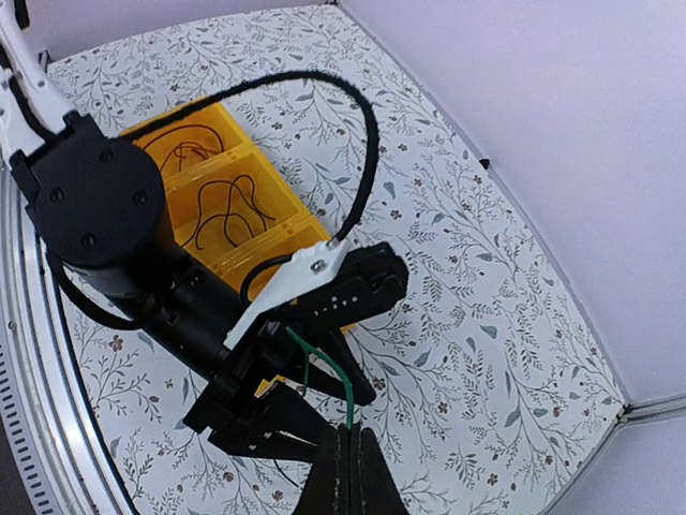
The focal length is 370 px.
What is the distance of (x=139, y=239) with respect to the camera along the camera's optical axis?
0.125m

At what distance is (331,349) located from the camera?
232mm

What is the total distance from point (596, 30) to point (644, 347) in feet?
1.683

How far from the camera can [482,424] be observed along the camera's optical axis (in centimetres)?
42.0

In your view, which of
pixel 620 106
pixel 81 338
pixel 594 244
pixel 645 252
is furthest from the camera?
pixel 594 244

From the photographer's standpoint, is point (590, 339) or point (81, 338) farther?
point (590, 339)

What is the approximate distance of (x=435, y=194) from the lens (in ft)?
1.865

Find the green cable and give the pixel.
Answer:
[348,399]

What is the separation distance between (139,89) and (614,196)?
806 mm

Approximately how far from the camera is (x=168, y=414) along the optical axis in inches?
13.56

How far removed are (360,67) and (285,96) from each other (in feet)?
0.638

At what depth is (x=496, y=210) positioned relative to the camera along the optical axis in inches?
23.22

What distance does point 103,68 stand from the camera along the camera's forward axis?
53.5 centimetres

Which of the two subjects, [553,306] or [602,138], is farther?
[553,306]

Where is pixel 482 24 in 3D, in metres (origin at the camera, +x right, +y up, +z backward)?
(0.245, 0.408, -0.528)

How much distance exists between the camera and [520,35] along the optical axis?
1.575ft

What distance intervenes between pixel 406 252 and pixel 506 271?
0.567 feet

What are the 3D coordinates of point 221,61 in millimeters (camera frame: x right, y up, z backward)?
(-233, 365, -600)
